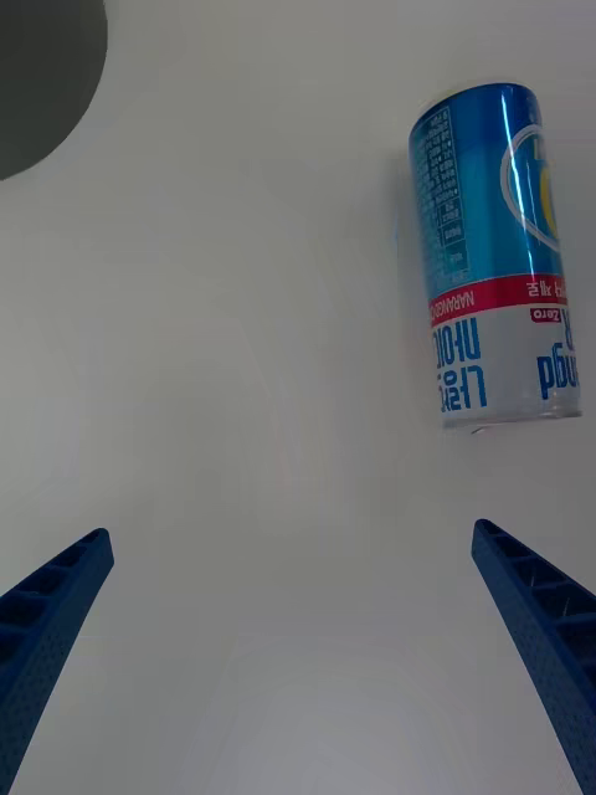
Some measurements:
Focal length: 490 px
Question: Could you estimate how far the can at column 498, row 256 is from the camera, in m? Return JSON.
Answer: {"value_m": 0.179}

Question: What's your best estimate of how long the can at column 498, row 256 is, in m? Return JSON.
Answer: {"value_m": 0.128}

